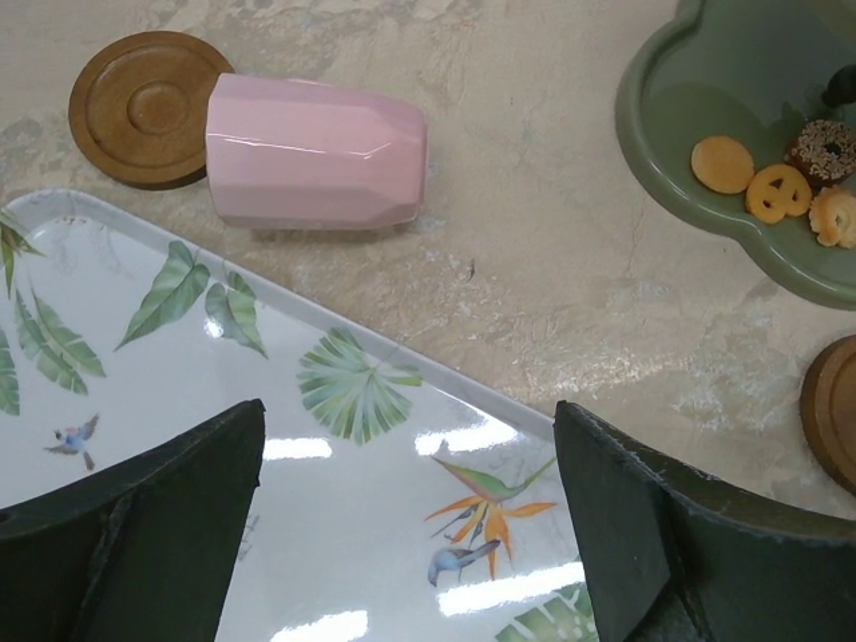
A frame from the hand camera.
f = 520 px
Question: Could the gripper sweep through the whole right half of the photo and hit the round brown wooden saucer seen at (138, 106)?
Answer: no

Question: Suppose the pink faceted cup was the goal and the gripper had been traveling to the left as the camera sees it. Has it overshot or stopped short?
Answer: stopped short

